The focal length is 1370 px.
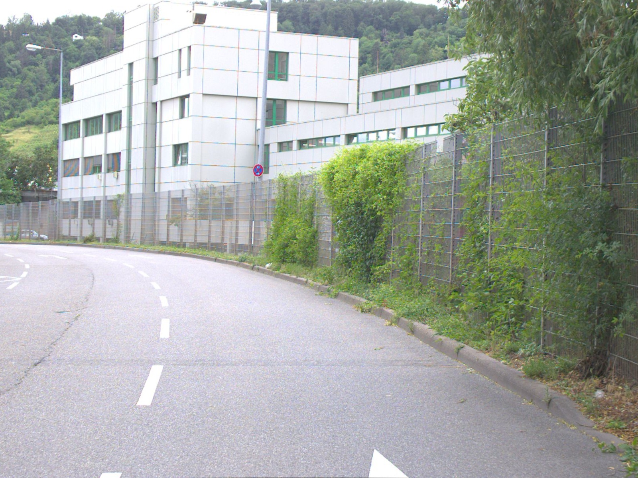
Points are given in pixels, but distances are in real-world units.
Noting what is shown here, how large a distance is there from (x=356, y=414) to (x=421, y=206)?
476 inches

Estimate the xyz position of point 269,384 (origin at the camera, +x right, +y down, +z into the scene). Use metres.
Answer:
(-0.46, 1.35, 12.71)

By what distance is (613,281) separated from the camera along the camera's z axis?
1129 cm

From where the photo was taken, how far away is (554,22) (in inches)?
446

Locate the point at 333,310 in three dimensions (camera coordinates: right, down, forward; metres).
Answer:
(0.23, 1.17, 22.44)

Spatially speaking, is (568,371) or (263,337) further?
(263,337)

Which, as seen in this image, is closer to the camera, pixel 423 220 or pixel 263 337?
pixel 263 337

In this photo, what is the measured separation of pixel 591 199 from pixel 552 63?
1.21 m

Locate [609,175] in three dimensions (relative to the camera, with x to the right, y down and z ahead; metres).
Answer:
(2.54, -0.55, 11.99)

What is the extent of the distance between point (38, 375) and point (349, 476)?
573cm

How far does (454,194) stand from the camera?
1975cm

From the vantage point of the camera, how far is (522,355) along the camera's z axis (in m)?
13.9

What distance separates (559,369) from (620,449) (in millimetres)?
3162

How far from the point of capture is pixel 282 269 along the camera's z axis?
3735 cm

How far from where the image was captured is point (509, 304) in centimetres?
1539

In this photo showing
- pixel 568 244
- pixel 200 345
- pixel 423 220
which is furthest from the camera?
pixel 423 220

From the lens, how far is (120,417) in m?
10.5

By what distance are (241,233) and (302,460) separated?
39.4 m

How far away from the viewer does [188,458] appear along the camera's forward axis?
28.8 feet

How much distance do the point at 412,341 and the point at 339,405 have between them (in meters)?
5.99

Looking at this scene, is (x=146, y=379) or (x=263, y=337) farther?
(x=263, y=337)

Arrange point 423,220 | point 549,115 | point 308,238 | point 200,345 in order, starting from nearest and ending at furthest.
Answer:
point 549,115
point 200,345
point 423,220
point 308,238

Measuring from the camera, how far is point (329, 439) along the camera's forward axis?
9437 millimetres
